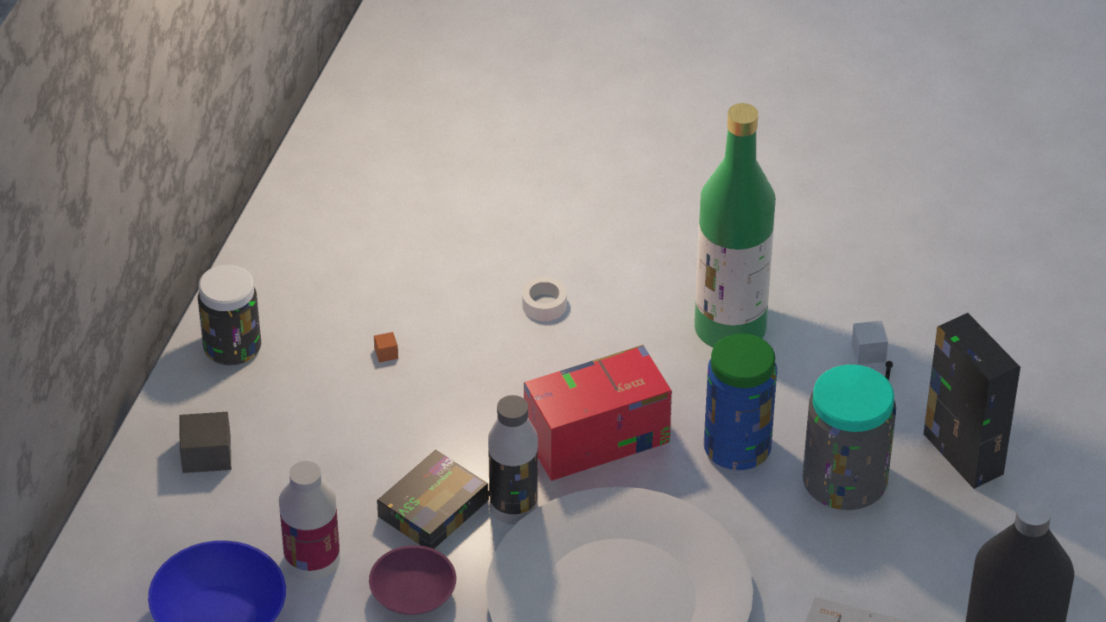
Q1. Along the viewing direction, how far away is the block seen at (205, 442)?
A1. about 315 centimetres

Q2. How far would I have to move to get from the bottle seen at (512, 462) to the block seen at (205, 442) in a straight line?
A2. about 32 centimetres

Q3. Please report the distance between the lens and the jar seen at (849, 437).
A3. about 305 centimetres

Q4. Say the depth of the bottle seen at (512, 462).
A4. about 306 centimetres

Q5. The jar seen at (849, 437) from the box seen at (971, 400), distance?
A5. about 13 centimetres

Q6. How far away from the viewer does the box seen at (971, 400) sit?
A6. about 309 centimetres

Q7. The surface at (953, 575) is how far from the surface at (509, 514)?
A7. about 44 centimetres

